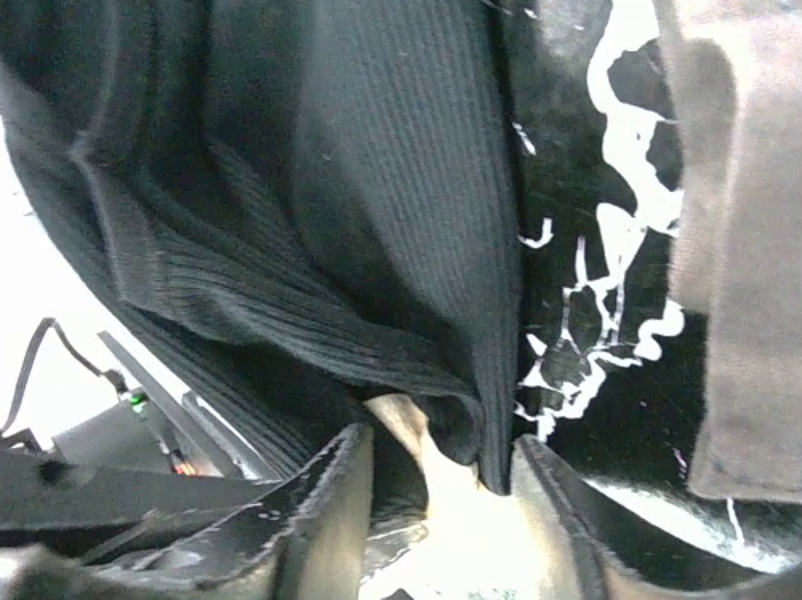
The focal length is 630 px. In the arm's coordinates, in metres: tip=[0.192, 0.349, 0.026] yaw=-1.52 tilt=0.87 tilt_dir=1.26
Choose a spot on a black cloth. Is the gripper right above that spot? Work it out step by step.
Black cloth: at (263, 159)
Going straight down, the gripper lands at: (450, 439)
Gap right in the picture ≈ -0.053 m
Gap up in the picture ≈ 0.058 m
Picture right, in the arm's axes = (cos(yaw), sin(yaw)) = (cos(-1.52), sin(-1.52)) = (0.051, -0.999)
Picture up, in the arm's axes = (-sin(yaw), cos(yaw)) = (0.999, 0.051)
Move = gap right × picture right + gap up × picture up = -0.053 × (0.051, -0.999) + 0.058 × (0.999, 0.051) = (0.055, 0.056) m
Target = tip + move = (0.192, 0.349) + (0.055, 0.056) = (0.247, 0.405) m
Distance to move = √(0.055² + 0.056²) = 0.078 m
Lined up (within 0.02 m)? 0.078 ≥ 0.02, so no
